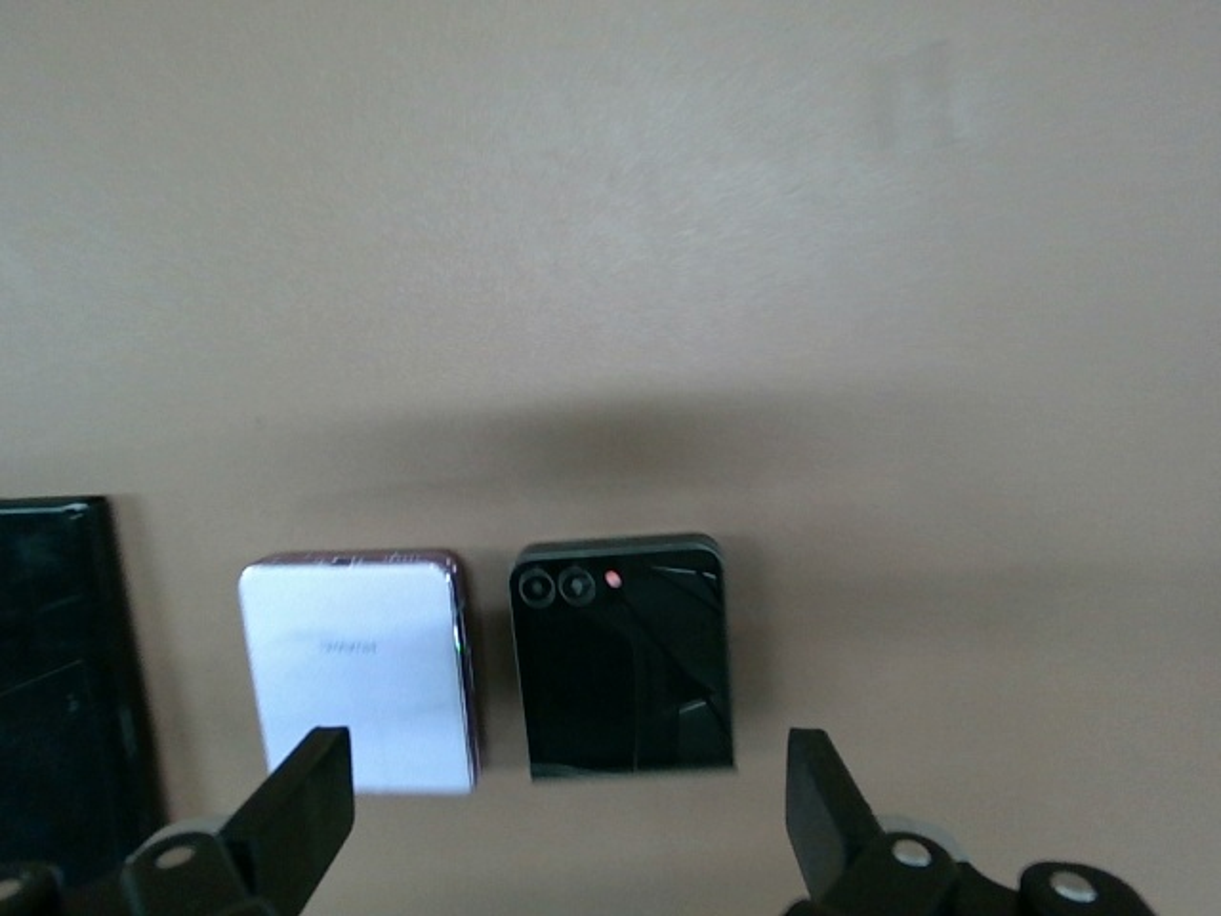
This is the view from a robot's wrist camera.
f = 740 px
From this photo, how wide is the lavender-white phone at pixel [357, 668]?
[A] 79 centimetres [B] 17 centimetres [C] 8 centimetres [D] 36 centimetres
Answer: [C] 8 centimetres
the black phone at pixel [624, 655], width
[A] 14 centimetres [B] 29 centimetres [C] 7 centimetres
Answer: [C] 7 centimetres
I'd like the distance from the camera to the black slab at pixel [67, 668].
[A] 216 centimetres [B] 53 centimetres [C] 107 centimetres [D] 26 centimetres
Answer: [D] 26 centimetres
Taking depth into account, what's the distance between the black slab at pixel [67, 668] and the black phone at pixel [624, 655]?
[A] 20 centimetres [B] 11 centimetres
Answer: [A] 20 centimetres
